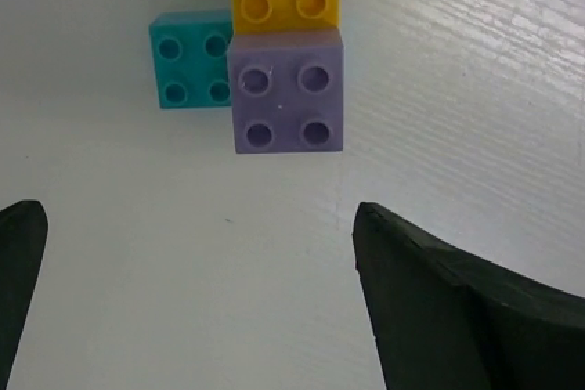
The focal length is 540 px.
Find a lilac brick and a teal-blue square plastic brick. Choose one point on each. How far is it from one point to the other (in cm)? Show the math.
Lilac brick: pixel (286, 75), depth ≈ 15.3 cm
Teal-blue square plastic brick: pixel (188, 40), depth ≈ 18.6 cm
Difference across the image ≈ 3.4 cm
Depth difference = 18.6 - 15.3 = 3.3 cm
Distance = sqrt(difference across the image^2 + depth difference^2) = sqrt(3.4^2 + 3.3^2) = 4.7 cm
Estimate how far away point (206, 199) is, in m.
0.238
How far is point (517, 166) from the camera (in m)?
0.208
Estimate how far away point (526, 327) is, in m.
0.066
